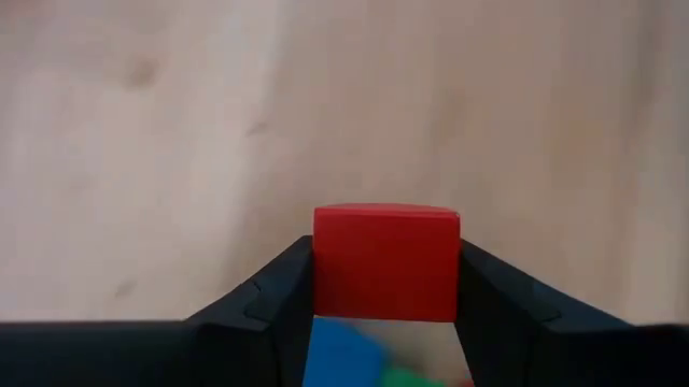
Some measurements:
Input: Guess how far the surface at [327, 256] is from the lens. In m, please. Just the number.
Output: 0.089
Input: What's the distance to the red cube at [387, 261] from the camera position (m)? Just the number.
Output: 0.088
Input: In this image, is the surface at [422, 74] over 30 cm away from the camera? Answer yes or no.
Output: No.
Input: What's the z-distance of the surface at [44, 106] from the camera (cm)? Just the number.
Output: 14.2
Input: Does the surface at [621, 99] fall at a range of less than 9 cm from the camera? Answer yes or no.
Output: No.
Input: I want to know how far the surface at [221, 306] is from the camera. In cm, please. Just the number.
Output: 6.5
